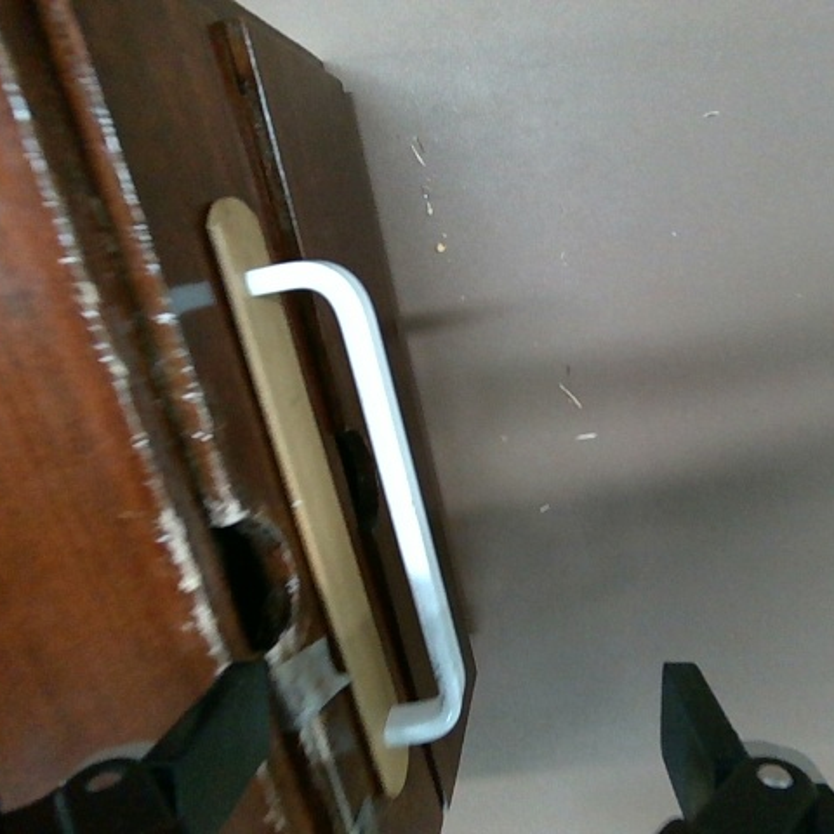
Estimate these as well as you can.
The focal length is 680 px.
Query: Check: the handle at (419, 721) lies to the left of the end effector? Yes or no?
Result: yes
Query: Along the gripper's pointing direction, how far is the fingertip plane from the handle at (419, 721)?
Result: 0.055m
